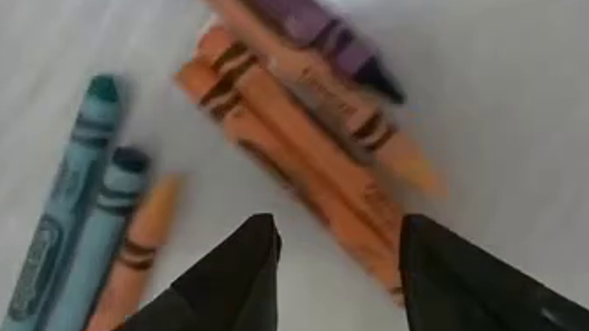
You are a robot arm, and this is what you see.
Pick the one closer to the gripper's fingertips: the orange crayon seen at (344,106) or the teal-blue crayon seen at (126,173)?
=> the orange crayon
For moving the orange crayon seen at (344,106) to the purple crayon seen at (318,30), state the direction in the image: up or down.
=> up
To place the teal-blue crayon seen at (126,173) at the purple crayon seen at (318,30), which direction across the image would it travel, left or right?
=> right
do the fingertips undershoot the purple crayon seen at (318,30) when the gripper goes 3.7 centimetres forward? Return a boolean.
=> false
